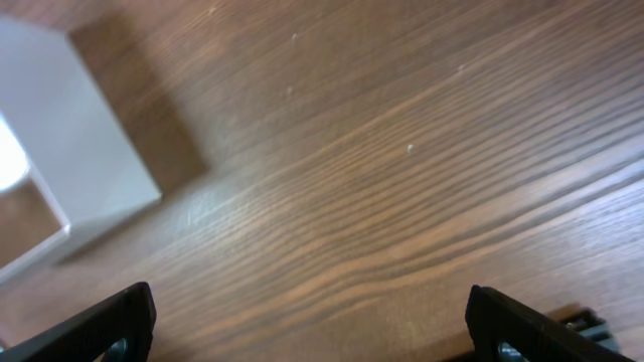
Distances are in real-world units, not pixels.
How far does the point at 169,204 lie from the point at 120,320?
0.269 meters

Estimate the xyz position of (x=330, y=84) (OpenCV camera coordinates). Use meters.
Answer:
(0.010, -0.081, 0.279)

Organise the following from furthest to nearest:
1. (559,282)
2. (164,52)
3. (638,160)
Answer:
(164,52) → (559,282) → (638,160)

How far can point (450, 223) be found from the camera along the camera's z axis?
28.1cm

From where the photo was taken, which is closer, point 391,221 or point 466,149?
point 466,149

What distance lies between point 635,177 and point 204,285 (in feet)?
1.272

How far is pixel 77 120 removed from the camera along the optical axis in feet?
0.909

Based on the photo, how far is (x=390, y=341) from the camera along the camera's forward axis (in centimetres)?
31.0

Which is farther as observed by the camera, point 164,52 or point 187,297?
point 187,297

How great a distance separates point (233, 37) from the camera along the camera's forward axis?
0.941ft

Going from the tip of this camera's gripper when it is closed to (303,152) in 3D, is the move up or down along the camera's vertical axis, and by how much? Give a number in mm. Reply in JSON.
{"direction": "up", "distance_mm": 60}

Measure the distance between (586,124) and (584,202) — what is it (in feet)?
0.205

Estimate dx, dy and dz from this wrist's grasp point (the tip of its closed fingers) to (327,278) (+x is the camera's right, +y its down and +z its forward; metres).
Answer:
(0.008, 0.058, 0.215)

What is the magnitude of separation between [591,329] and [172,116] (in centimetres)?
41.2

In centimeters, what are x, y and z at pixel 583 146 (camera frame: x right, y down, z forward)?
(20.6, -2.6, 25.2)

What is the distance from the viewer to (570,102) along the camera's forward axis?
0.816 ft

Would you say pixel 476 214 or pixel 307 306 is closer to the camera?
pixel 476 214

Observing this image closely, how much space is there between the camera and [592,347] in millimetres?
60

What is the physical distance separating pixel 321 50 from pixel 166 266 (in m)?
0.265

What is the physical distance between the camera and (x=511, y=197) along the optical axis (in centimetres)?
26.8

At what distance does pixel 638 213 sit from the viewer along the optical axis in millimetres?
254

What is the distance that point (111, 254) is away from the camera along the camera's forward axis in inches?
13.79

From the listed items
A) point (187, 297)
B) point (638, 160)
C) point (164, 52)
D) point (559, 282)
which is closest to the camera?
point (638, 160)

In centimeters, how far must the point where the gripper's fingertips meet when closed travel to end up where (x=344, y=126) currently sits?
20.6

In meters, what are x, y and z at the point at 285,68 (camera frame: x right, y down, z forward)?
(-0.029, -0.096, 0.283)

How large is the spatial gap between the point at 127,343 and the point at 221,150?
9.43 inches

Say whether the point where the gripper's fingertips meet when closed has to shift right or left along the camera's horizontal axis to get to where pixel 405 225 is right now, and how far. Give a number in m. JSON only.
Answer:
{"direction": "right", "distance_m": 0.076}
